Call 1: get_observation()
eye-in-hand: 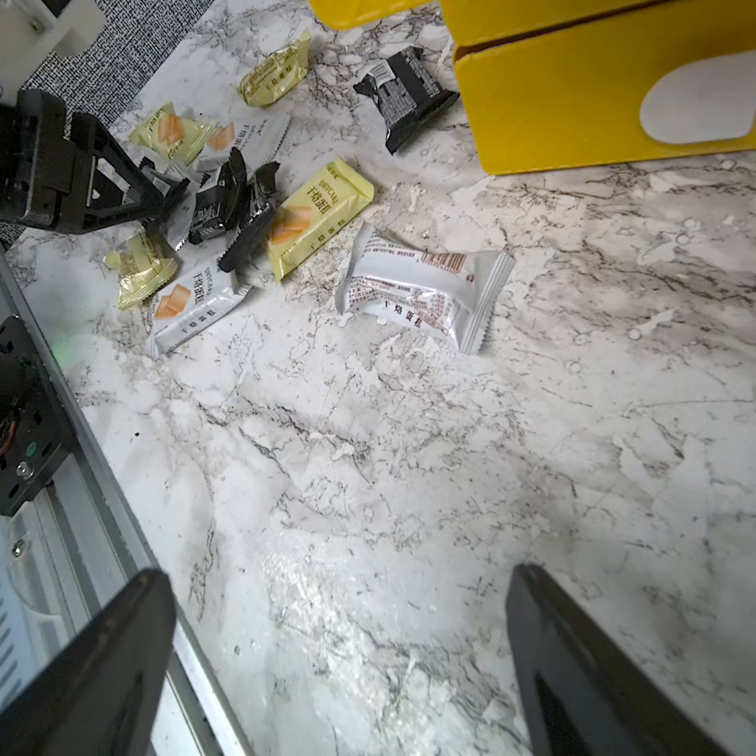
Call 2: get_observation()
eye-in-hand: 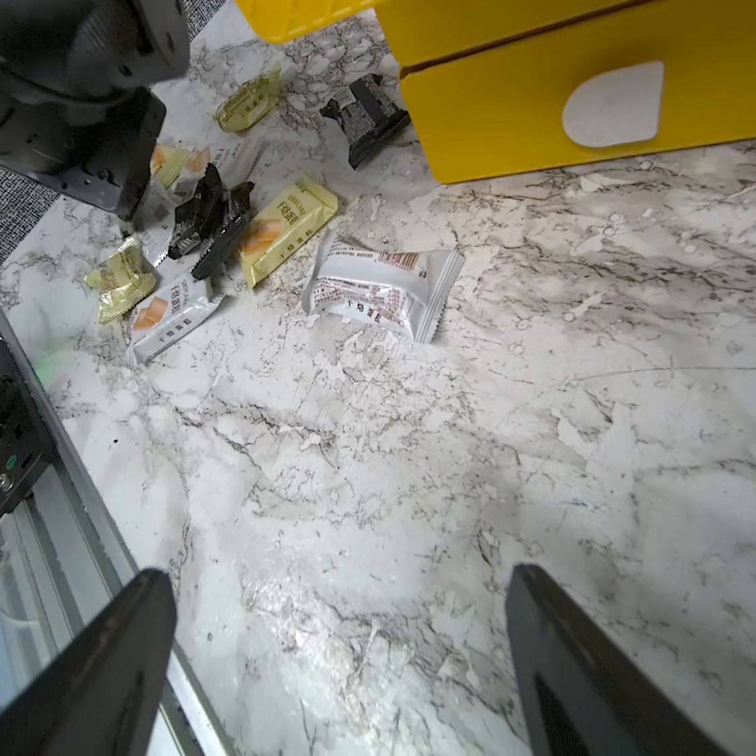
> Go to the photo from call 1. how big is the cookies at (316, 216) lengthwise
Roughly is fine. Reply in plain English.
Around 79 mm long.
